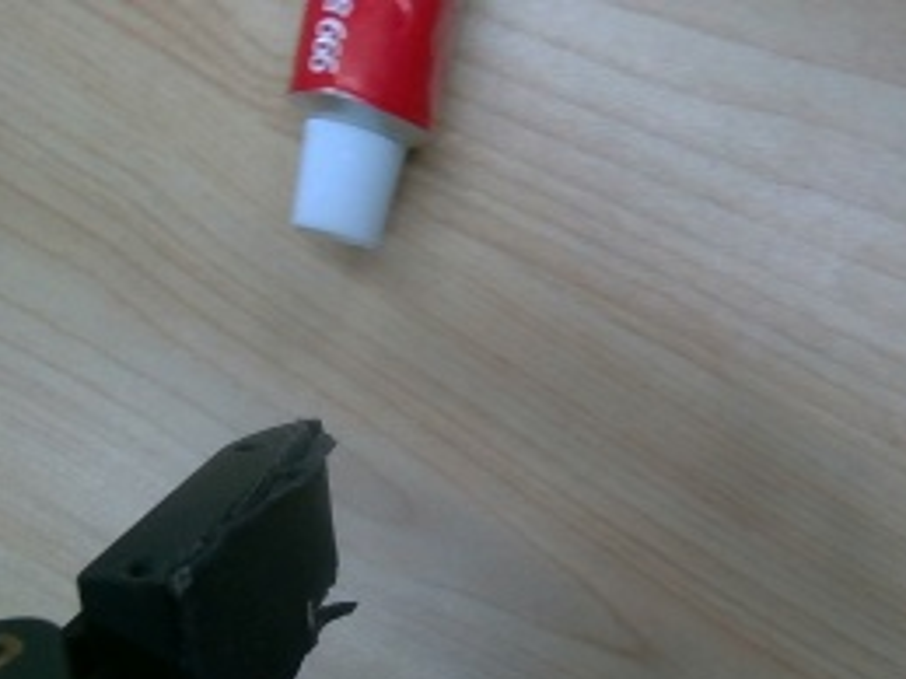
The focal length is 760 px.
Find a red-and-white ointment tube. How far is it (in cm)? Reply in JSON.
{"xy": [372, 43], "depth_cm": 10.4}
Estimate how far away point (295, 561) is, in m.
0.082
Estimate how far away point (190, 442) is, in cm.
13.4
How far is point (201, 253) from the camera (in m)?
0.129
